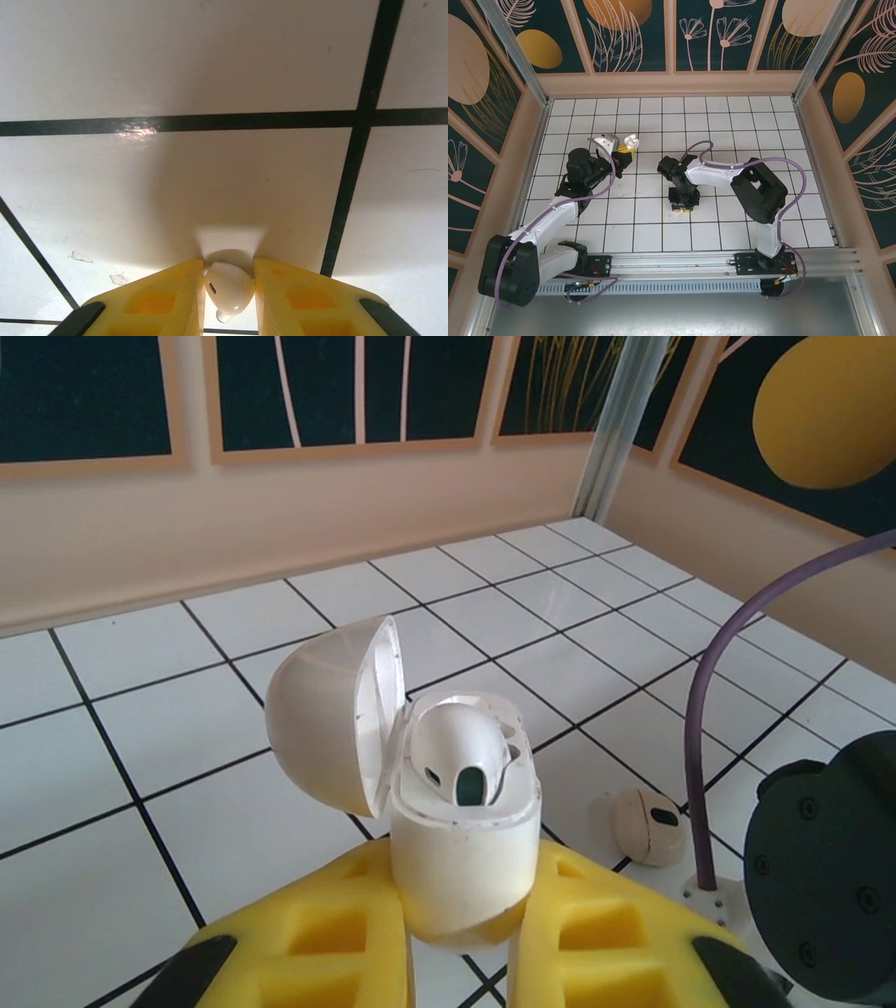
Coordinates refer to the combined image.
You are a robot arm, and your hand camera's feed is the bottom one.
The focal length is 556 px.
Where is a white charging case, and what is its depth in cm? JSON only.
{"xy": [467, 849], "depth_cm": 6.6}
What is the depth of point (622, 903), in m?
0.070
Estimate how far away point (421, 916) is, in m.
0.071
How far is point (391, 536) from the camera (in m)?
0.669
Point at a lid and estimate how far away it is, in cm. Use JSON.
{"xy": [330, 712], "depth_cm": 6.6}
